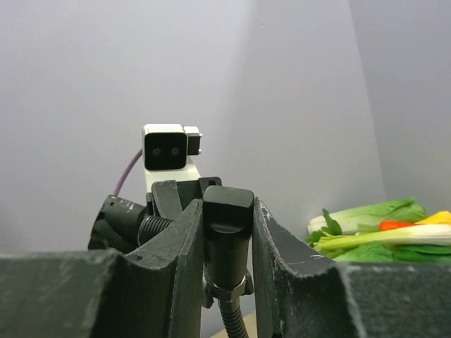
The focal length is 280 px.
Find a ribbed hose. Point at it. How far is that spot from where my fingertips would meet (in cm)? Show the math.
Where the fingertips would meet: at (228, 206), depth: about 14.9 cm
Ribbed hose: at (230, 311), depth: about 17.1 cm
Ahead = object depth - fingertip depth = 17.1 - 14.9 = 2.2 cm
Right of the fingertips: about 0.1 cm
Down from the fingertips: about 6.8 cm
Distance = sqrt(ahead^2 + right^2 + down^2) = sqrt(2.2^2 + 0.1^2 + 6.8^2) = 7.1 cm
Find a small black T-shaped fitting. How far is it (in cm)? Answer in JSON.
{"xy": [227, 205], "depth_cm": 13.0}
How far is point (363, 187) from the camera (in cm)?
87.5
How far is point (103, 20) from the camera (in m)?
0.583
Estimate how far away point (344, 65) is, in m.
0.802
